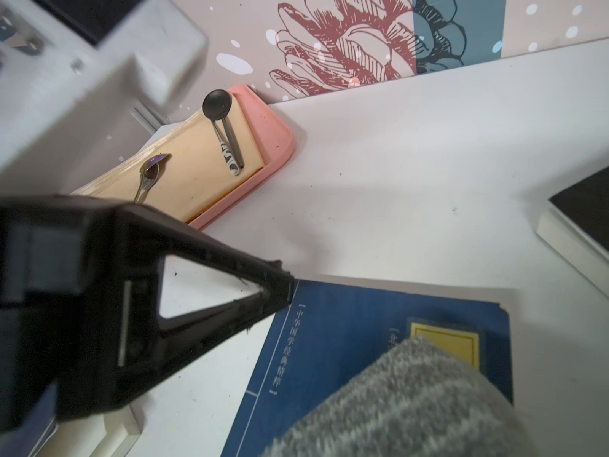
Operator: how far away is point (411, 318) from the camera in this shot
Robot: 11.9cm
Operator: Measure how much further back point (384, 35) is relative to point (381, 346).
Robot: 14.2cm
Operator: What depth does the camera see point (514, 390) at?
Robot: 9.8cm
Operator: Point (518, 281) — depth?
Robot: 11.7cm
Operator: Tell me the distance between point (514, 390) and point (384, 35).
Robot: 29.6cm
